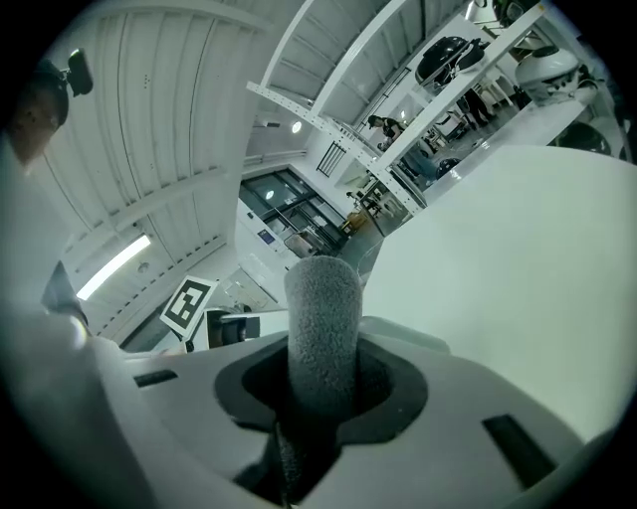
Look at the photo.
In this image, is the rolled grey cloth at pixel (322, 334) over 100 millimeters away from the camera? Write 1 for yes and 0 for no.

0

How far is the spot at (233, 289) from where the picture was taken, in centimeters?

256.6 centimeters

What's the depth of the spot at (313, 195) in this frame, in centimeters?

584.1 centimeters

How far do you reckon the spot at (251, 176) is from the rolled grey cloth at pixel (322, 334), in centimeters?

619.1 centimeters

